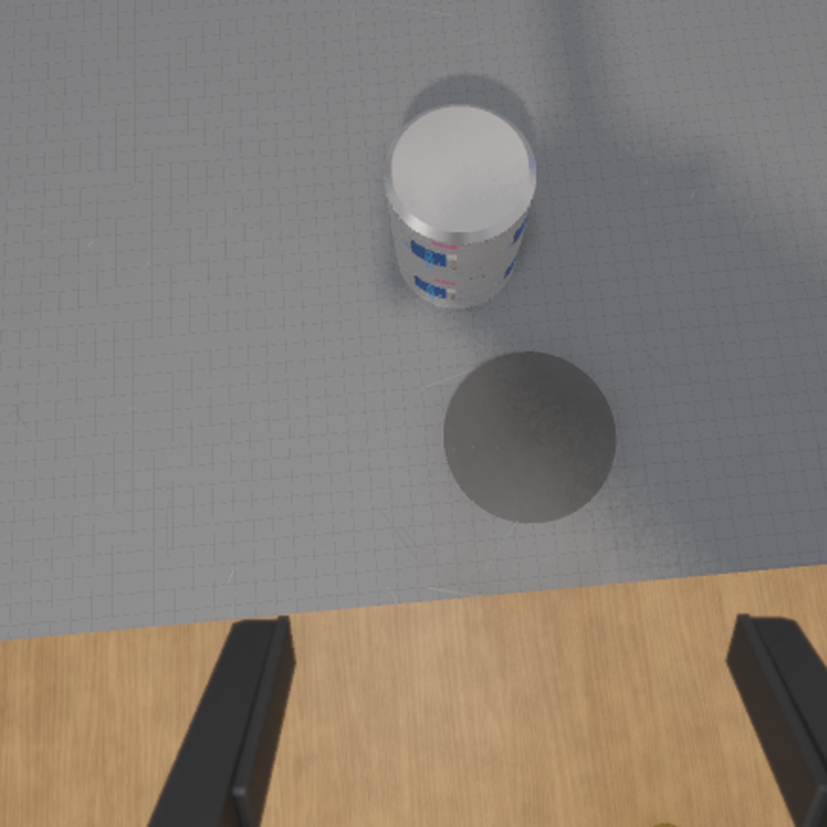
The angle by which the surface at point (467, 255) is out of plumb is 0 degrees.
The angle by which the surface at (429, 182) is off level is 0 degrees.
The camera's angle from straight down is 10 degrees.
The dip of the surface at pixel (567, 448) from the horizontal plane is 0 degrees.
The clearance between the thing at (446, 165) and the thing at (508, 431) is 3.4 cm.
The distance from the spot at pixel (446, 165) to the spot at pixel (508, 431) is 16.0 cm.
